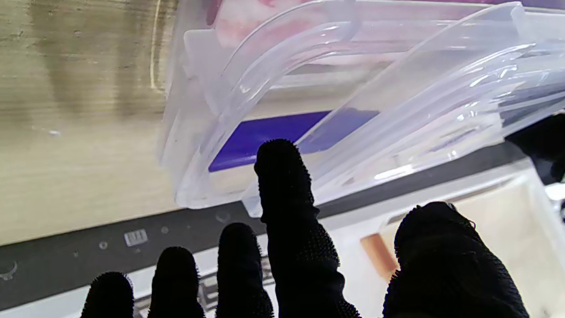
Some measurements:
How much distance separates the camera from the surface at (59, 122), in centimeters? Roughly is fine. ~19 centimeters.
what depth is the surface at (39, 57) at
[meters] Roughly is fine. ~0.14 meters.
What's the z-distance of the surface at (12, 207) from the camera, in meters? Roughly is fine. ~0.28 meters.
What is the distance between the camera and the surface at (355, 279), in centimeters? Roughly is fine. ~58 centimeters.
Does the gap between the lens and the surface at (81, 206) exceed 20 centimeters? Yep.
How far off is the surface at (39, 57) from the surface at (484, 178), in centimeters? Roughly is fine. ~86 centimeters.
